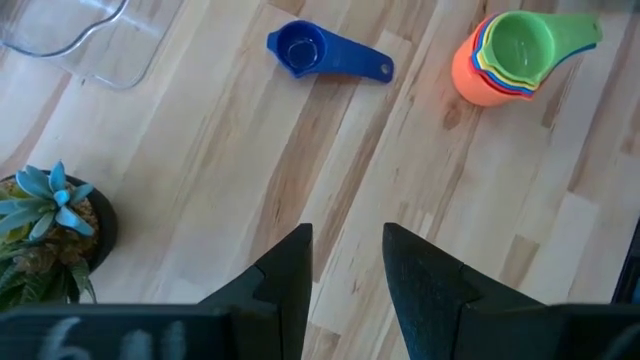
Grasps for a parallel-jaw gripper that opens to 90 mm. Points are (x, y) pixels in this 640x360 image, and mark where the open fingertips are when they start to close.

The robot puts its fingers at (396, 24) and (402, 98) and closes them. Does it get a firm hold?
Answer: No

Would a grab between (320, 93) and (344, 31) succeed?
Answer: Yes

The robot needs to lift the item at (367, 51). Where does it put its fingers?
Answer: [[321, 90], [337, 32]]

